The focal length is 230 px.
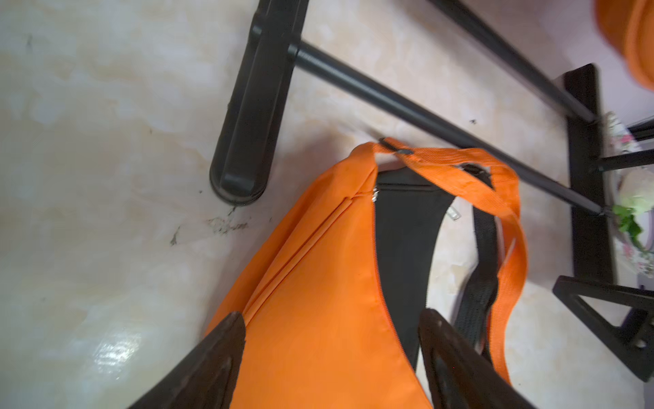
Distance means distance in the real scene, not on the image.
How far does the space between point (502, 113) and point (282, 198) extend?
0.349 m

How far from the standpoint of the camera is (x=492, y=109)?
1.072 ft

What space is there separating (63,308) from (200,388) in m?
0.130

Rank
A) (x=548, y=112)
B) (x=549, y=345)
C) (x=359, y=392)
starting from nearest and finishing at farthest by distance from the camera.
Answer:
1. (x=359, y=392)
2. (x=549, y=345)
3. (x=548, y=112)

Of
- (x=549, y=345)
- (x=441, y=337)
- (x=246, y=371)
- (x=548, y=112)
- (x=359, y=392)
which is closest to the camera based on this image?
(x=441, y=337)

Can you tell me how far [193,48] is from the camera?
6.82 inches

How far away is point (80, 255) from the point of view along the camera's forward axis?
0.441 feet

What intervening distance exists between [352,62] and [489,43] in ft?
0.789

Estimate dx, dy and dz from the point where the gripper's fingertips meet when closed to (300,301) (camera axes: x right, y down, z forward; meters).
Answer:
(-0.019, 0.015, 0.057)

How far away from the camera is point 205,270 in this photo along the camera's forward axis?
0.159 meters

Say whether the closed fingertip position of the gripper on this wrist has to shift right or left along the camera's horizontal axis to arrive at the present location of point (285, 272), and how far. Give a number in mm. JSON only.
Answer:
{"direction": "left", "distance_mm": 27}

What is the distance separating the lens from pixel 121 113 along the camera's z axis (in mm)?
150

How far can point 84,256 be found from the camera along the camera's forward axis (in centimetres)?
13.5

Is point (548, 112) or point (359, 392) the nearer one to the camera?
point (359, 392)

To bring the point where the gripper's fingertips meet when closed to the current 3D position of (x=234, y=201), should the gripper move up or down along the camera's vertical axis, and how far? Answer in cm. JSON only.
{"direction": "up", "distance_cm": 4.7}

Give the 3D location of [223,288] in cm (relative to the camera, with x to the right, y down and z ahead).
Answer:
(-7.5, 6.1, 16.2)

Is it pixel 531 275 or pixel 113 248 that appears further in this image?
pixel 531 275

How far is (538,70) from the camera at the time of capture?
36.5 cm

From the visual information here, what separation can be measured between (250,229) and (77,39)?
0.518 feet

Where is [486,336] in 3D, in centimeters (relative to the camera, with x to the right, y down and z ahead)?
(17.6, 14.7, 25.6)

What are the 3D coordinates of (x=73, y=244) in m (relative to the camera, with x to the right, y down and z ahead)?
(-0.150, 0.027, 0.134)

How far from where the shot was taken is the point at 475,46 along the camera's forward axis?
32.9 cm

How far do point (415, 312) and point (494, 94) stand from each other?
313 millimetres

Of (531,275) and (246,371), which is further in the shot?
(531,275)

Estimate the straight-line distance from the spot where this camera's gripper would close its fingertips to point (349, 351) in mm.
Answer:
100

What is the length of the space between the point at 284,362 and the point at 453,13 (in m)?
0.407

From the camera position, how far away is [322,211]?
0.155 metres
